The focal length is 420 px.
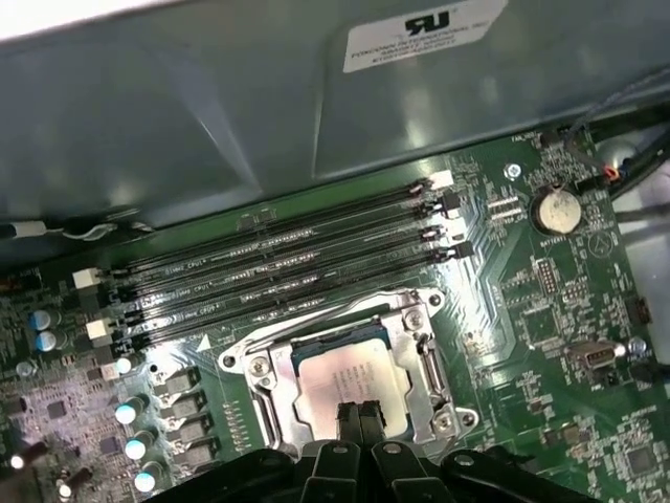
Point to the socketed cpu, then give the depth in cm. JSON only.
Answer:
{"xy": [340, 378], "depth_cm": 17.7}

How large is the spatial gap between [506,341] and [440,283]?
0.134 feet

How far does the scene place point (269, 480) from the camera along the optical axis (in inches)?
3.66

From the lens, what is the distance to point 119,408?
0.169 metres

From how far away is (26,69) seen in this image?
0.197 feet

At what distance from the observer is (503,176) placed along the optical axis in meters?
0.193

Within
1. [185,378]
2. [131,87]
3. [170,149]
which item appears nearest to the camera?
[131,87]

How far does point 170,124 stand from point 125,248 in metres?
0.107

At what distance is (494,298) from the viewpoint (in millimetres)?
190

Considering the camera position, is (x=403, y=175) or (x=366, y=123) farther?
(x=403, y=175)

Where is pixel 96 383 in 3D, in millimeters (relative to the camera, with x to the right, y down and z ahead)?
(-102, 54, 177)

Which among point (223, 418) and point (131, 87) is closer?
point (131, 87)

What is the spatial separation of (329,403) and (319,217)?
0.264 ft

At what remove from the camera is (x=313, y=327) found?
180 mm

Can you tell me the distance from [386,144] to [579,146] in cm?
10.6

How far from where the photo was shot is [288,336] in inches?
7.07

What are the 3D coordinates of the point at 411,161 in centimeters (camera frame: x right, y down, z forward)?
(3.5, -4.2, 18.4)

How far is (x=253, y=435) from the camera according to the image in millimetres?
180
